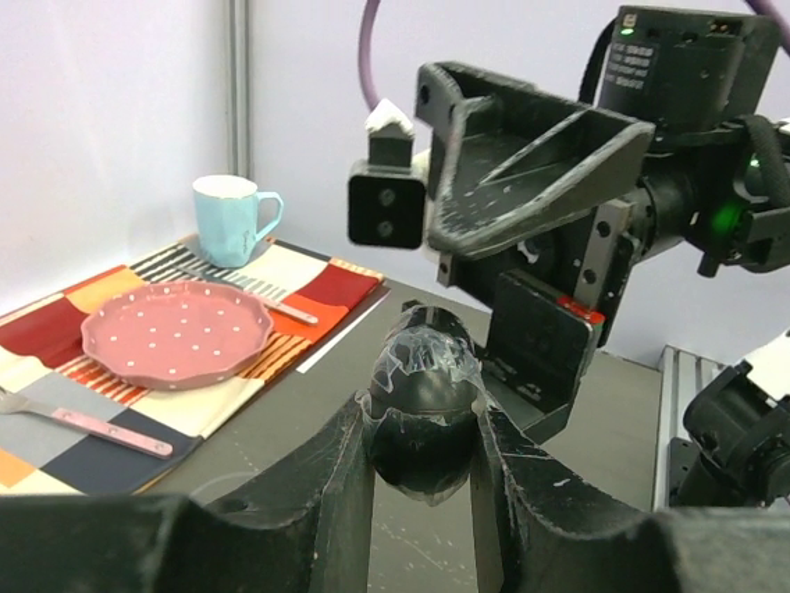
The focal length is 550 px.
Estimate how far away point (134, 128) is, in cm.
71.1
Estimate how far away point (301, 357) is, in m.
0.62
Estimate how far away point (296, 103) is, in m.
0.82
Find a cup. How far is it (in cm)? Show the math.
Location: (227, 201)
Edges: (238, 177), (238, 266)
Size in pixels = 266 - 177 = 89 px
True size ≈ 12.2 cm
Depth = focal length × true size / size in pixels = 550 × 12.2 / 89 = 75.4 cm
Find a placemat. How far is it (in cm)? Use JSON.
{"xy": [29, 348], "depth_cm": 55.8}
